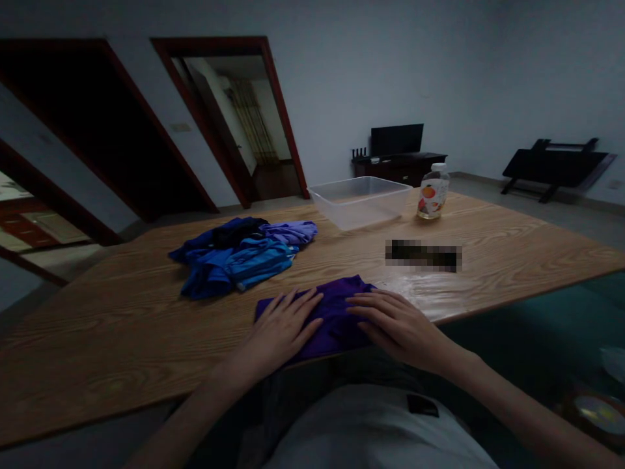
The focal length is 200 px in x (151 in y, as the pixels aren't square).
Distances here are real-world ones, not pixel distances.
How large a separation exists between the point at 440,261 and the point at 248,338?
40.8 centimetres

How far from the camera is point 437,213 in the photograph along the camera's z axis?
642mm

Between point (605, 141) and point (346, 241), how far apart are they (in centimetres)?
259.5

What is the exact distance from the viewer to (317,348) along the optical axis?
0.328 m

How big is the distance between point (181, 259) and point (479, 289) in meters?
0.793

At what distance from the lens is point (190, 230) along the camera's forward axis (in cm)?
85.1

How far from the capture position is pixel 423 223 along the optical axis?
24.95 inches

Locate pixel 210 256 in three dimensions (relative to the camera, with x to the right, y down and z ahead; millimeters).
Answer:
(-230, 68, 512)

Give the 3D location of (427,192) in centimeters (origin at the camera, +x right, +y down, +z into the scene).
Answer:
(37.5, -18.2, 59.5)

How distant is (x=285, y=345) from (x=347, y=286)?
0.575ft

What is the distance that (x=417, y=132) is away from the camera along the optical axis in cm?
234.8

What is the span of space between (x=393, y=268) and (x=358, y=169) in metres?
2.464

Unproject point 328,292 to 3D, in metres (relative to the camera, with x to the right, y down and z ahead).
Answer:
(0.036, 0.156, 0.410)

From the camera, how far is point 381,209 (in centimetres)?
78.4

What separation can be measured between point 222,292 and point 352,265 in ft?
1.026

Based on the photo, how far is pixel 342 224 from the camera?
0.700 m

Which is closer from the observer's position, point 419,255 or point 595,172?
point 419,255

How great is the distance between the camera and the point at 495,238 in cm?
48.8

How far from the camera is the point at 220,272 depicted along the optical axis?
485 millimetres
